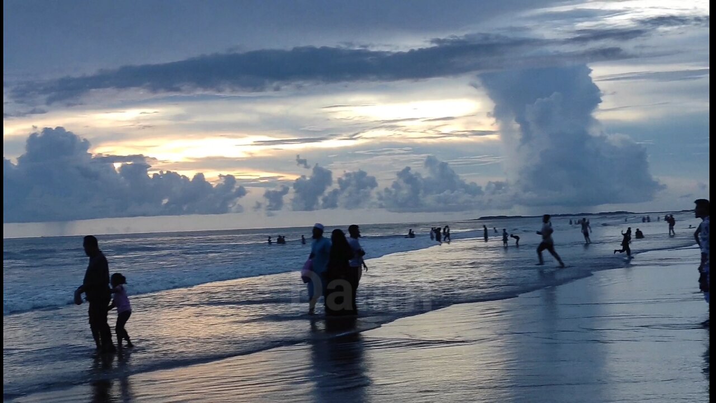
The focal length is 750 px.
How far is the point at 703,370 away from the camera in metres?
7.76

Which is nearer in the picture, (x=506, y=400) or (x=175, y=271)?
(x=506, y=400)

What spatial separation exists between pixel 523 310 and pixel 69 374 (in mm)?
7955

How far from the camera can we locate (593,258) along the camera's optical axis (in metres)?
29.9

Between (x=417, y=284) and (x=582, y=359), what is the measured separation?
12.7 m

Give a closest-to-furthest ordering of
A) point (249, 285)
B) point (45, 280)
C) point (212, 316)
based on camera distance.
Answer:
point (212, 316) → point (249, 285) → point (45, 280)

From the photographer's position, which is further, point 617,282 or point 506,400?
point 617,282

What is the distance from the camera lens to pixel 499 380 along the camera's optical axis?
775 centimetres

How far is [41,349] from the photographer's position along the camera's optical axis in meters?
12.2

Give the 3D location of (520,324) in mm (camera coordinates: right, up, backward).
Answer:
(2577, -1956, -11836)

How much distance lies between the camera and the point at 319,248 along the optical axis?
14164 millimetres

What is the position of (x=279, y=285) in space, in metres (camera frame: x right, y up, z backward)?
(-2.49, -2.67, -23.81)

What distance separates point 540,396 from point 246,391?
3007mm

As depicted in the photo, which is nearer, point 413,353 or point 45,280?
point 413,353

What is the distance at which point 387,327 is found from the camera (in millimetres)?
12547

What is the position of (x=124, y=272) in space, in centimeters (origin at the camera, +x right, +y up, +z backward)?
(-1312, -401, -4194)

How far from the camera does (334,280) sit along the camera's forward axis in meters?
14.2

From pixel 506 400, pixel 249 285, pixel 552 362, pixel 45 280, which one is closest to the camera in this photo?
pixel 506 400

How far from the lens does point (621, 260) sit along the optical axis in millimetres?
27578

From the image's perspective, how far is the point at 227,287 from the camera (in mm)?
24234

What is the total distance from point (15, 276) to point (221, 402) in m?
41.3

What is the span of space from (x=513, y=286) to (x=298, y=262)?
20.1 meters

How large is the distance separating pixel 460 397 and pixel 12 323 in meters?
12.9
